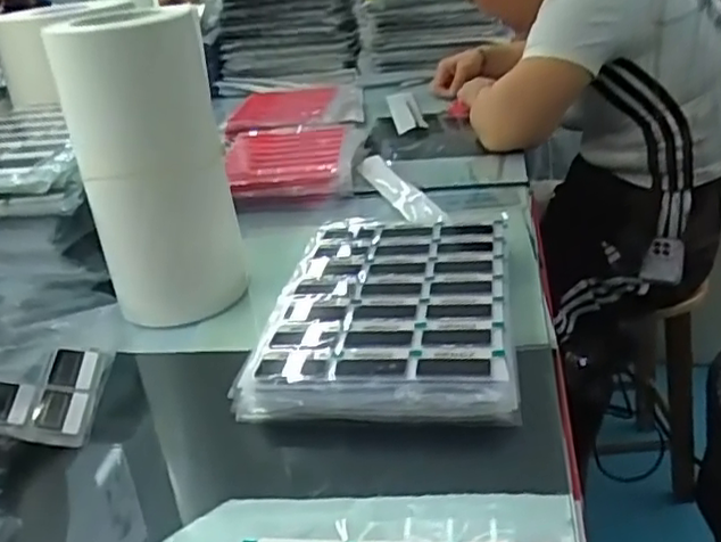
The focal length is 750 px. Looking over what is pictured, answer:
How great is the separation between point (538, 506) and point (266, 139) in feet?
2.770

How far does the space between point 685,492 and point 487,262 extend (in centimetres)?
110.3

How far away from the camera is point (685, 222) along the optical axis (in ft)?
4.259

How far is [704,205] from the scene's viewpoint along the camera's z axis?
132.1 centimetres

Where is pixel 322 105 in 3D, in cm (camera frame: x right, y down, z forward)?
(-7.7, -33.6, 151.2)

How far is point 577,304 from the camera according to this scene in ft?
4.212

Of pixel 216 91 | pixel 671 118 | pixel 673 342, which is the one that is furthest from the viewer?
pixel 216 91

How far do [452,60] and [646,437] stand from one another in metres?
0.923

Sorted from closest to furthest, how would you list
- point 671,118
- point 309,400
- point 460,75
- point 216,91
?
point 309,400
point 671,118
point 460,75
point 216,91

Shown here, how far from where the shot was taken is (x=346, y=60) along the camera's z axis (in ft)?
6.645

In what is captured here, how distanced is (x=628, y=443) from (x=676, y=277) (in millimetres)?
407

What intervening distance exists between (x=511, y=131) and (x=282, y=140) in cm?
36.2

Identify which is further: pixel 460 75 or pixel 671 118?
pixel 460 75

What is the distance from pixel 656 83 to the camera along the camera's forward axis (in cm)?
124.5

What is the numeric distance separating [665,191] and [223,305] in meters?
0.880

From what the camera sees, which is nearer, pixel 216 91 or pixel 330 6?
pixel 216 91

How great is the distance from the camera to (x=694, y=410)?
4.983 feet

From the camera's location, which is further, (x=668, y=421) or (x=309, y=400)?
(x=668, y=421)

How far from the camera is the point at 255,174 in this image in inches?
40.28

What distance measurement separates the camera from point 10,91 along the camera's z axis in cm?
110.7

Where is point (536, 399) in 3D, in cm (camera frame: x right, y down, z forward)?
(14.8, 10.8, 63.0)

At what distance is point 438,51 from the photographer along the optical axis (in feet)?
6.398

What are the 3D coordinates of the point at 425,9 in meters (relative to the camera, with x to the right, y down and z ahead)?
(0.184, -0.735, 2.098)
